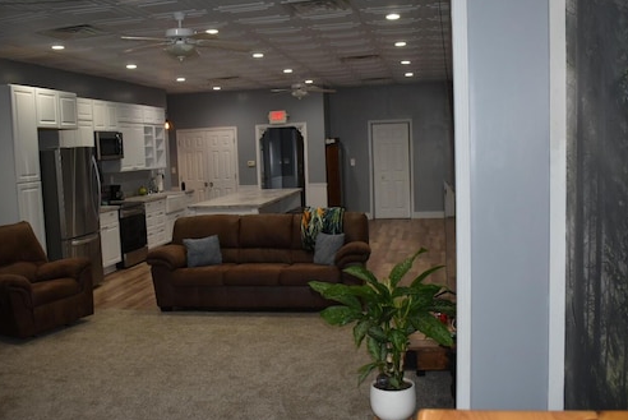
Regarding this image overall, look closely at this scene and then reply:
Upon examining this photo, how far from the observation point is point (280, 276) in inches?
234

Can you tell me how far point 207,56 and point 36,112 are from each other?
2021 mm

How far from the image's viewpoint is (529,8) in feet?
7.91

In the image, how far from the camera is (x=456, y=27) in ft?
8.09

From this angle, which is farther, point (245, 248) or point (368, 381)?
point (245, 248)

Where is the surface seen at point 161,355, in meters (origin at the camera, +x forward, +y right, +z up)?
(4.85, -1.15, -1.10)

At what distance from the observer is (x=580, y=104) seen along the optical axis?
2.14 metres

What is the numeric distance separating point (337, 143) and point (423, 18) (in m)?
6.50

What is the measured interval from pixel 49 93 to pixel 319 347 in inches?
170

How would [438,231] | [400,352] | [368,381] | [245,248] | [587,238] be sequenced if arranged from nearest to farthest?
[587,238] < [400,352] < [368,381] < [245,248] < [438,231]

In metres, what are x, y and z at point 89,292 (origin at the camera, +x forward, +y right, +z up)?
(5.82, -2.03, -0.75)

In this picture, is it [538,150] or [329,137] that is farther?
[329,137]

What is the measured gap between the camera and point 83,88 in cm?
860

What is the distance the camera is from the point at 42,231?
6.90 m

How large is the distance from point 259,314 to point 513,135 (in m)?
3.97

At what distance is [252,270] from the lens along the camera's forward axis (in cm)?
601

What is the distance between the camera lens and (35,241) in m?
6.03

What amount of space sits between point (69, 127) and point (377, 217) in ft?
22.5

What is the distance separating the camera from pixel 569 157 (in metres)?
2.34

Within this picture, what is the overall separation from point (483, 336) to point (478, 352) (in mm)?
68

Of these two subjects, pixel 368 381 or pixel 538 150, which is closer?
pixel 538 150

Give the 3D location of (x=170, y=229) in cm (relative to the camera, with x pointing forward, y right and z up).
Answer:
(994, -221, -30)

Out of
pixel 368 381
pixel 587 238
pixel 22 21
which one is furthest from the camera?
pixel 22 21
